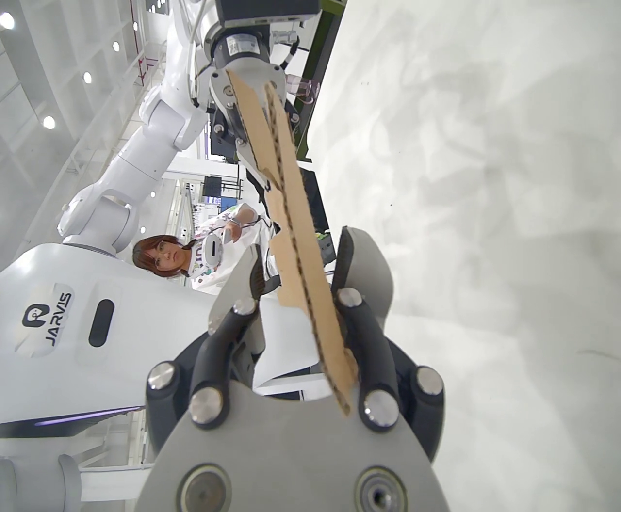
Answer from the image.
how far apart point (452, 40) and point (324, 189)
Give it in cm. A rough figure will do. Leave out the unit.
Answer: 36
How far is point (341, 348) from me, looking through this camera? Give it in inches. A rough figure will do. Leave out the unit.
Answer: 3
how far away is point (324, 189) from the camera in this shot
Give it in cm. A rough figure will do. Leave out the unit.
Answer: 55
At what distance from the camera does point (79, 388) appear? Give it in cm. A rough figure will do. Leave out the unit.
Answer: 28
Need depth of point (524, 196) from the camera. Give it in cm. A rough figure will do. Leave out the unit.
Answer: 17
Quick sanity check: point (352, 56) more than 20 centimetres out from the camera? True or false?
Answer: True
